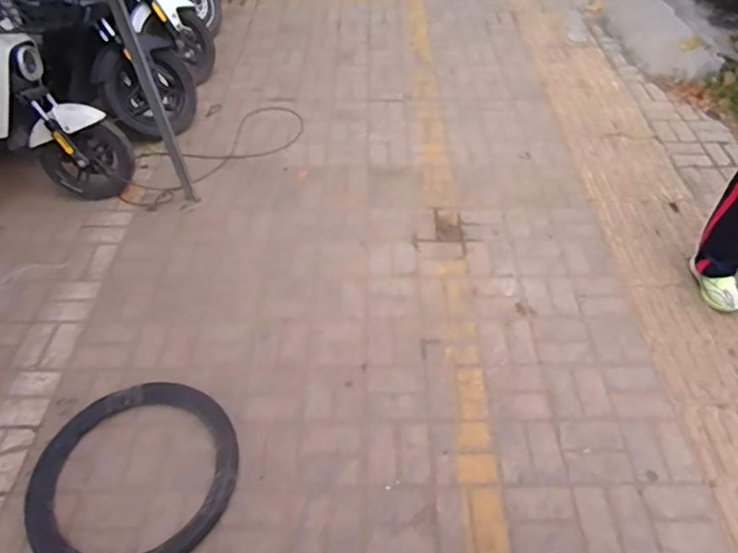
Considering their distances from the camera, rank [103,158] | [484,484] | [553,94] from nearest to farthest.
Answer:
[484,484], [103,158], [553,94]

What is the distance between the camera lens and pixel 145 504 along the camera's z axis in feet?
4.57

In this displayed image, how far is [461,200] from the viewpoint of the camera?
213.0 cm

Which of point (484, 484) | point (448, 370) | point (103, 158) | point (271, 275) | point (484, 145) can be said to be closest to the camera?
point (484, 484)

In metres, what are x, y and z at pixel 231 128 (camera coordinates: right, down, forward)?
(-0.664, -0.717, 2.441)

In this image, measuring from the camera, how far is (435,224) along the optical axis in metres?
2.02

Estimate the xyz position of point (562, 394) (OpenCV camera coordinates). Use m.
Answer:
(0.618, 0.377, 1.554)

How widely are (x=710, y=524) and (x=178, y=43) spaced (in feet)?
9.61

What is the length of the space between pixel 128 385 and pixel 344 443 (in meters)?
0.70

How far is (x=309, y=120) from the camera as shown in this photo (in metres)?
2.52

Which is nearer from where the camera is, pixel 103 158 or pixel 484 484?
pixel 484 484

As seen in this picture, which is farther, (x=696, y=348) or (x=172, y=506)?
(x=696, y=348)

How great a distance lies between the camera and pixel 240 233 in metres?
1.99

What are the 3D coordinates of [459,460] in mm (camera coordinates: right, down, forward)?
(262, 530, 1415)

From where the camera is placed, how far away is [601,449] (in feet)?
4.68

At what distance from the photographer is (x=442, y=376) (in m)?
1.59

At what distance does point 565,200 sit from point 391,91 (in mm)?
1117

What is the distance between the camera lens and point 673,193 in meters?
2.10

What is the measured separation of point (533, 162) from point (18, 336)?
7.066 ft

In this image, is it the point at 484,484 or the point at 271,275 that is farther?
the point at 271,275

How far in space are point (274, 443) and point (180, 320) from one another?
0.54 m

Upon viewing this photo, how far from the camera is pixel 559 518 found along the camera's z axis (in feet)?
4.31

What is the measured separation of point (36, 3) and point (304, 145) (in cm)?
110.8
